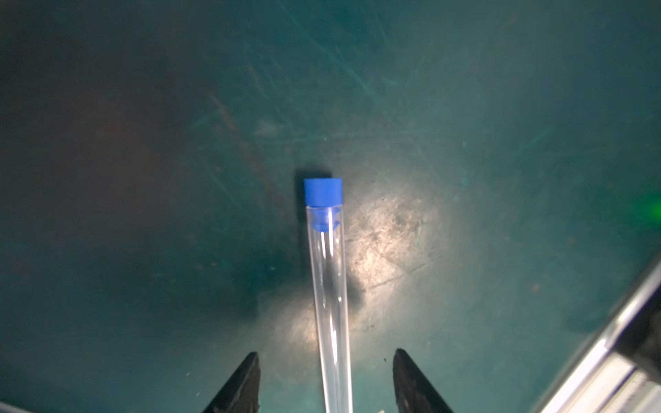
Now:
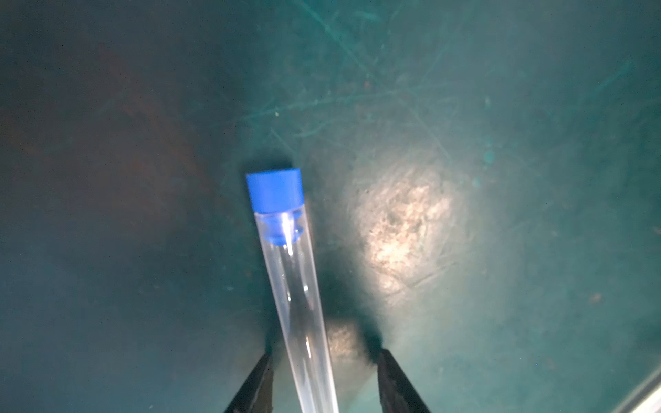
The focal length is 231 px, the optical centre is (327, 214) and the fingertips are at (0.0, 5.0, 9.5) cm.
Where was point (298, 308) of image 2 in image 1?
[331, 285]
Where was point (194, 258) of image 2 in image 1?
[248, 242]
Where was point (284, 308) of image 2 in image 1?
[319, 284]
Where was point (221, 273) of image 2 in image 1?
[267, 255]
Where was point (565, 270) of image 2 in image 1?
[514, 266]
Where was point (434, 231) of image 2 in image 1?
[427, 231]
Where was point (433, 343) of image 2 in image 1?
[423, 320]
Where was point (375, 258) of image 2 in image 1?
[384, 249]
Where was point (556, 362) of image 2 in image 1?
[510, 339]
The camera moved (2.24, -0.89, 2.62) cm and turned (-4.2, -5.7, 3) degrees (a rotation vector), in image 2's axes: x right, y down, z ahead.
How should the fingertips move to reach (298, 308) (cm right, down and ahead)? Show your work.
In image 1: (331, 285)
Lens distortion: small
Corrected for the turn = (331, 285) rotated by (4.2, 5.7, -3) degrees = (357, 266)
Disparity in x = 357 - 298 = 59 px
Pixels from centre = 357 - 327 = 30 px
Depth = (focal length * move right - pixels from centre * move ahead) / disparity = (231 * 2.24 - 30 * 2.62) / 59 = (517.44 - 78.6) / 59 = 438.84 / 59 = 7.4 cm
Right of the camera ≈ -0.9 cm
Down from the camera ≈ 2.8 cm
From the fingertips = (right, down, depth) - fingertips = (-0.9, 2.8, 7.4) - (0.0, 5.0, 9.5) = (-0.9, -2.2, -2.1) cm
Between the fingers? no
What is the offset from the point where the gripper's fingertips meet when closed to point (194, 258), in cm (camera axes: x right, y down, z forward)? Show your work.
In image 1: (248, 242)
Lens distortion: small
Corrected for the turn = (248, 242) rotated by (4.2, 5.7, -3) degrees = (274, 228)
Disparity in x = 274 - 194 = 80 px
Pixels from centre = 274 - 327 = -53 px
Depth = (focal length * move right - pixels from centre * move ahead) / disparity = (231 * 2.24 - (-53) * 2.62) / 80 = (517.44 - (-138.86)) / 80 = 656.3 / 80 = 8.2 cm
Right of the camera = (x - centre x) * depth / focal length = (194 - 327) * 8.2 / 231 = -4.7 cm
Down from the camera = (y - centre y) * depth / focal length = (258 - 214) * 8.2 / 231 = 1.6 cm
From the fingertips = (right, down, depth) - fingertips = (-4.7, 1.6, 8.2) - (0.0, 5.0, 9.5) = (-4.7, -3.4, -1.3) cm
Between the fingers? no
